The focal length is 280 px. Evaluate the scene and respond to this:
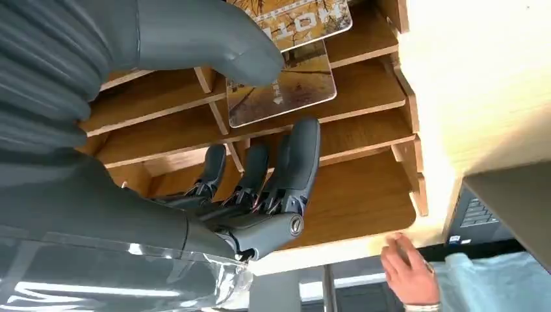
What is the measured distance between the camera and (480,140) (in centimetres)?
31.8

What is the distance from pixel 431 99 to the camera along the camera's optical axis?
27.1cm

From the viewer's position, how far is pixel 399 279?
465 mm

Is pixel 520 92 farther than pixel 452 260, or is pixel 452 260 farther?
pixel 452 260

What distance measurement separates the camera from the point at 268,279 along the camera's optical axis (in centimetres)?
116.0

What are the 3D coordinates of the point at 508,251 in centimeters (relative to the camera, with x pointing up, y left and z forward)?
(-17.8, -44.6, 53.4)

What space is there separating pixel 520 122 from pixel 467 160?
0.226ft

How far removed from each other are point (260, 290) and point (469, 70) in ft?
3.607

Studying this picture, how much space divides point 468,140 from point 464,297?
346 millimetres

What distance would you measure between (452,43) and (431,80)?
37 millimetres

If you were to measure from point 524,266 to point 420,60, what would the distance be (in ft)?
1.614

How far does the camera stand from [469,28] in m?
0.216

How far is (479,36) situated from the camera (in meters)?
0.221

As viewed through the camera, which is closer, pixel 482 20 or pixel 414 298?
pixel 482 20

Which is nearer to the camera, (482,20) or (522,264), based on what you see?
(482,20)

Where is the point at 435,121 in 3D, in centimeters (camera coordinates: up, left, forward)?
(3.9, -16.8, 29.4)

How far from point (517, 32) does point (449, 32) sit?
2.13 inches

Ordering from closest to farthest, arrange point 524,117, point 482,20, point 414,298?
1. point 482,20
2. point 524,117
3. point 414,298

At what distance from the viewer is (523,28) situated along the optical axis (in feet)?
0.715

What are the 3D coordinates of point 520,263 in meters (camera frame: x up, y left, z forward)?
(-0.188, -0.436, 0.498)

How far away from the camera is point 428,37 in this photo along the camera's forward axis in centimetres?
22.1

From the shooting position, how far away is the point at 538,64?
24.3 centimetres

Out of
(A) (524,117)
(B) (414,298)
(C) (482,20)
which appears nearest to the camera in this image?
(C) (482,20)
